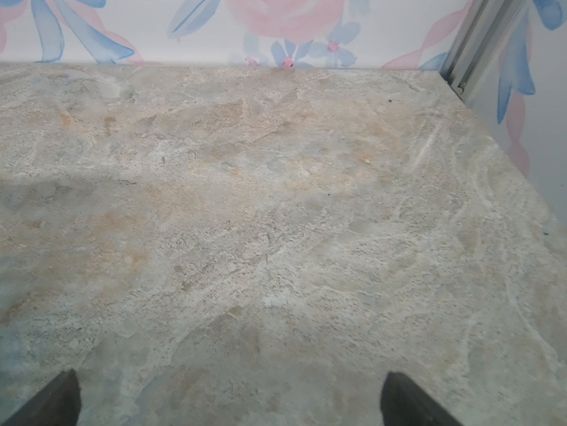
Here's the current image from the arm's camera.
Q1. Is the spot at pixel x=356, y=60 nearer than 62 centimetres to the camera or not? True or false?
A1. True.

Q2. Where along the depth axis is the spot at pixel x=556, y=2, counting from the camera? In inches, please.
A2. 13.5 inches from the camera.

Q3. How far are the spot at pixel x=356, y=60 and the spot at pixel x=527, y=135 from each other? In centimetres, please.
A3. That's roughly 20.0 centimetres.

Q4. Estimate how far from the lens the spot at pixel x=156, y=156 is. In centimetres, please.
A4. Roughly 26.4 centimetres.

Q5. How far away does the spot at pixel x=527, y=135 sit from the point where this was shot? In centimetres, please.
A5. Estimated at 36.6 centimetres.

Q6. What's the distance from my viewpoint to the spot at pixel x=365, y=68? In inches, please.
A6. Roughly 17.0 inches from the viewpoint.

